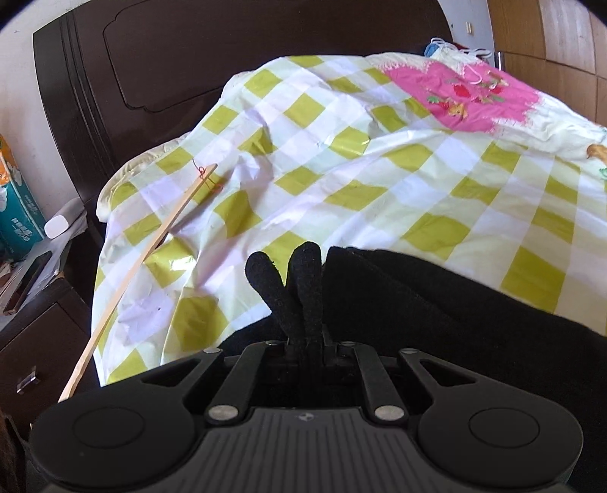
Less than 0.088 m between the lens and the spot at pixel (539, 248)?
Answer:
No.
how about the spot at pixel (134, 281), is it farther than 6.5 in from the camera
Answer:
Yes.
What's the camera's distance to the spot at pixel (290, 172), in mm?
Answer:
About 402 mm.
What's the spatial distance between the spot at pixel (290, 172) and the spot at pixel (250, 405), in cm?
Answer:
About 38 cm.
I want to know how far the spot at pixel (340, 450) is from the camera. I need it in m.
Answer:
About 0.04 m.
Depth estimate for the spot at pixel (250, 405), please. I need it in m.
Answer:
About 0.06 m.
